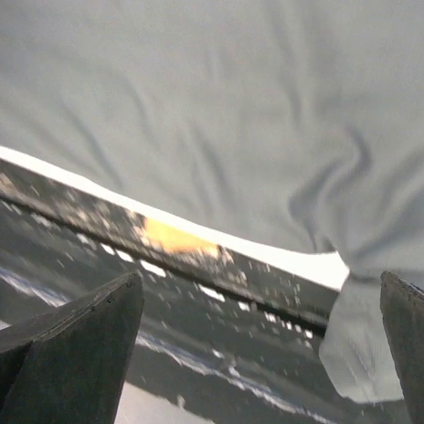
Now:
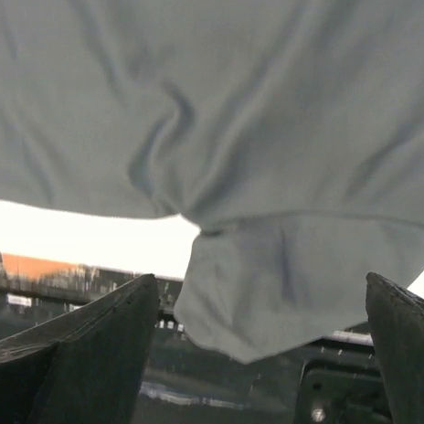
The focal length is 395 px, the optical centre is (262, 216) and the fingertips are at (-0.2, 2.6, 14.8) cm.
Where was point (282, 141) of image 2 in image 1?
out of view
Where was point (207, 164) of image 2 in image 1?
[381, 211]
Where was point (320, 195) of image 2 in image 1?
out of view
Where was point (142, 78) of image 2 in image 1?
[327, 118]
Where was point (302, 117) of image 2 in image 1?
out of view
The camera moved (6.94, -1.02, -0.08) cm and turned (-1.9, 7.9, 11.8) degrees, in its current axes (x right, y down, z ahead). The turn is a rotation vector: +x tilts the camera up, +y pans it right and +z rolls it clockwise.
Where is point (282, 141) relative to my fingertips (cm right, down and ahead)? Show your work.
Same point in image 1: out of view, so can't triangulate
Depth by eye ~ 22.0 cm
Right of the camera = (x - centre x) * depth / focal length = (282 - 262) * 22.0 / 395 = 1.1 cm
Down from the camera = (y - centre y) * depth / focal length = (141 - 216) * 22.0 / 395 = -4.2 cm
Offset = (right, down, depth) - fingertips = (1.1, -4.2, 22.0) - (-0.2, 2.6, 14.8) = (1.3, -6.8, 7.2) cm
Between the fingers? no
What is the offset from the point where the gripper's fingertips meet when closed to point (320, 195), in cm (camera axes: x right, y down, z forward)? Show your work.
Same point in image 1: out of view, so can't triangulate
Depth by eye ~ 23.0 cm
Right of the camera = (x - centre x) * depth / focal length = (320 - 262) * 23.0 / 395 = 3.4 cm
Down from the camera = (y - centre y) * depth / focal length = (195 - 216) * 23.0 / 395 = -1.2 cm
Offset = (right, down, depth) - fingertips = (3.4, -1.2, 23.0) - (-0.2, 2.6, 14.8) = (3.6, -3.8, 8.2) cm
Between the fingers? no
